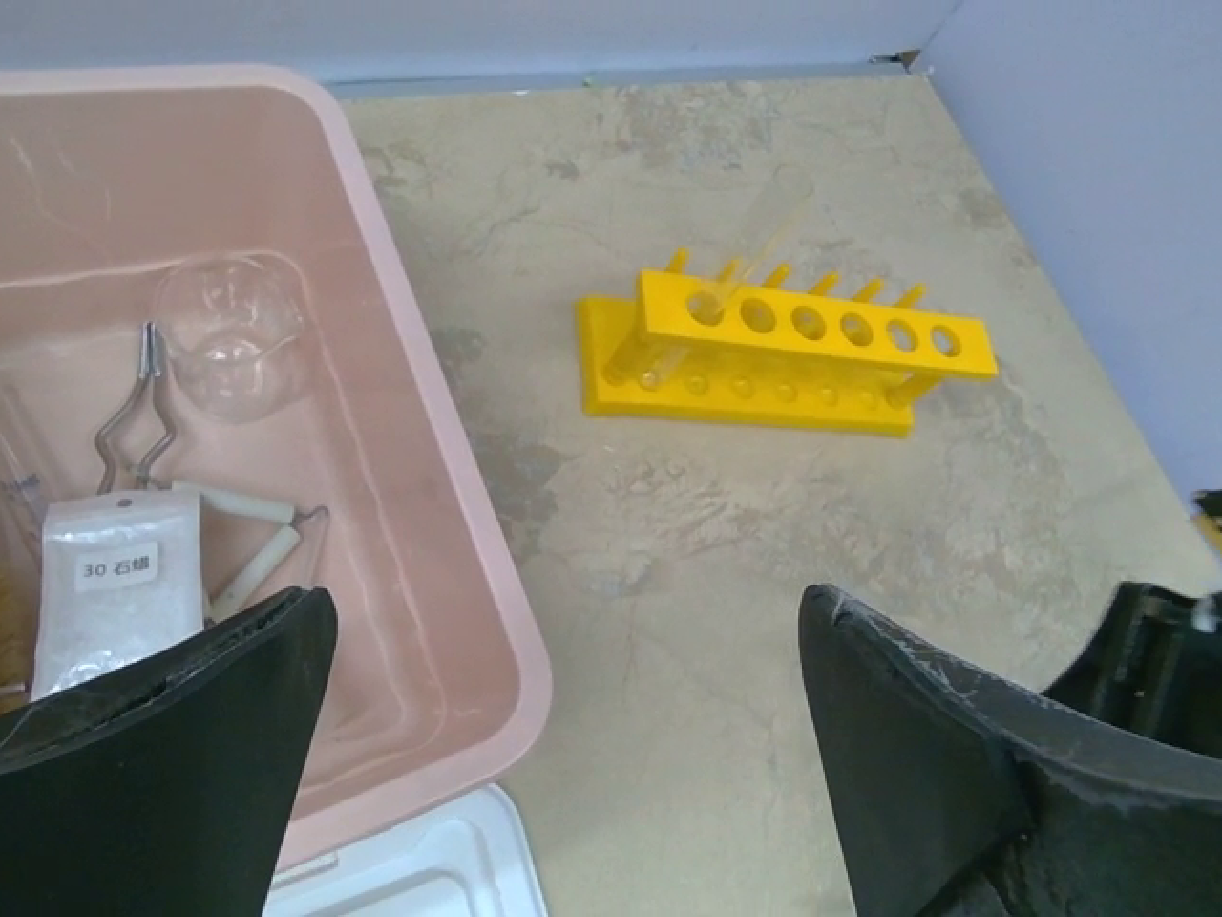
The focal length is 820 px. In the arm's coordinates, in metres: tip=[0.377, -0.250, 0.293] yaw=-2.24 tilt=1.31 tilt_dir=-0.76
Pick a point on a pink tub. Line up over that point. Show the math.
Pink tub: at (0, 195)
Going straight down, the gripper lands at: (416, 747)
Error right in the image ≈ -0.189 m
Error up in the image ≈ 0.195 m
Image right, in the arm's axes = (cos(yaw), sin(yaw)) = (cos(-2.24), sin(-2.24)) = (-0.620, -0.784)
Image up, in the arm's axes = (-sin(yaw), cos(yaw)) = (0.784, -0.620)
Move = error right · image right + error up · image up = -0.189 · (-0.620, -0.784) + 0.195 · (0.784, -0.620) = (0.270, 0.027) m
Goal = tip + move = (0.377, -0.250) + (0.270, 0.027) = (0.647, -0.223) m
Distance to move = √(0.270² + 0.027²) = 0.271 m
Already lined up (within 0.02 m)? 0.271 ≥ 0.02, so no
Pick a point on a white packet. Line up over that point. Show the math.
White packet: at (125, 593)
Going straight down, the gripper lands at: (416, 747)
Error right in the image ≈ -0.117 m
Error up in the image ≈ 0.054 m
Image right, in the arm's axes = (cos(yaw), sin(yaw)) = (cos(-2.24), sin(-2.24)) = (-0.620, -0.784)
Image up, in the arm's axes = (-sin(yaw), cos(yaw)) = (0.784, -0.620)
Move = error right · image right + error up · image up = -0.117 · (-0.620, -0.784) + 0.054 · (0.784, -0.620) = (0.115, 0.058) m
Goal = tip + move = (0.377, -0.250) + (0.115, 0.058) = (0.492, -0.192) m
Distance to move = √(0.115² + 0.058²) = 0.129 m
Already lined up (within 0.02 m)? 0.129 ≥ 0.02, so no
